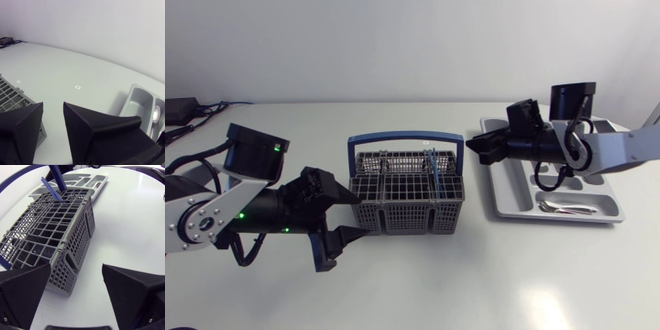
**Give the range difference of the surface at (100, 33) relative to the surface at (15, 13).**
Roughly -15.5 cm

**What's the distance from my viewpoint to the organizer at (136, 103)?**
Roughly 31.3 cm

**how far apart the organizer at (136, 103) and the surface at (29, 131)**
Roughly 34.0 cm

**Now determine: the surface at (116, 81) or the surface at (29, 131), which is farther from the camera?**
The surface at (116, 81)

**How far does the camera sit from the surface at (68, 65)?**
Roughly 47.8 cm

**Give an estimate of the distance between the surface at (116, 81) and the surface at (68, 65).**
Roughly 22.8 cm

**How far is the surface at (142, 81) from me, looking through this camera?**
Roughly 41.9 cm

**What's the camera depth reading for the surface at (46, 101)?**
Roughly 29.8 cm

